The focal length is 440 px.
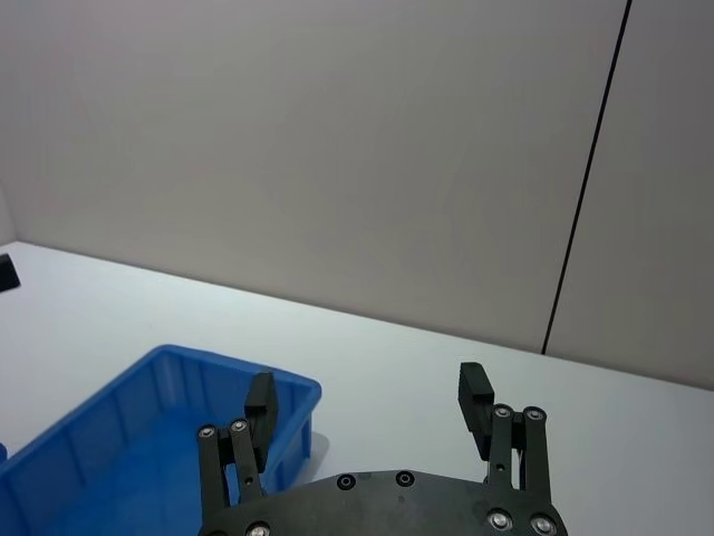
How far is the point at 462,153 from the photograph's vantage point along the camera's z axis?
50.7 centimetres

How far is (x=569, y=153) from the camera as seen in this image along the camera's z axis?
0.466 m

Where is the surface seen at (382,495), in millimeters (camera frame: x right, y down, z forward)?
(6, 52, 100)

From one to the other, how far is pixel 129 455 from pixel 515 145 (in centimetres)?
49.6

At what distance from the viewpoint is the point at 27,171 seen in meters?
0.784

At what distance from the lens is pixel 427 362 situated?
0.538 m

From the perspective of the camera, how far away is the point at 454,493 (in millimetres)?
99

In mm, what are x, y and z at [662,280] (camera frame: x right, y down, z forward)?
(337, 13, 477)

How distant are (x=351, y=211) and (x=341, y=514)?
1.662 feet

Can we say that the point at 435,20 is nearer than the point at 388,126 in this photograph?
Yes

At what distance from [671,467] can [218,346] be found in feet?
1.636

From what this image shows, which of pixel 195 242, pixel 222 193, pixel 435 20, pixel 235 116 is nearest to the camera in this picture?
pixel 435 20

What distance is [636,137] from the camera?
43.7 cm

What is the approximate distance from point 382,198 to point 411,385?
234mm

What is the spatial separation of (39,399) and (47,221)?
1.578ft

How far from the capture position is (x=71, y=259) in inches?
30.44

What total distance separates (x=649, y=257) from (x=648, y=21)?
0.232 meters

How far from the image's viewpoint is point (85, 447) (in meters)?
0.354

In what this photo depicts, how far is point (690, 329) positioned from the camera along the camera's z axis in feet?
1.591

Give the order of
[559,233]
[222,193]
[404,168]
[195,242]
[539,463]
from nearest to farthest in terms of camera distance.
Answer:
[539,463] < [559,233] < [404,168] < [222,193] < [195,242]

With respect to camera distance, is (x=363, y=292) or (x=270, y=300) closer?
(x=363, y=292)

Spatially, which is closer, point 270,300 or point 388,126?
point 388,126

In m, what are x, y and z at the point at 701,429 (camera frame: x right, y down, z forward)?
(0.355, 0.164, 0.446)
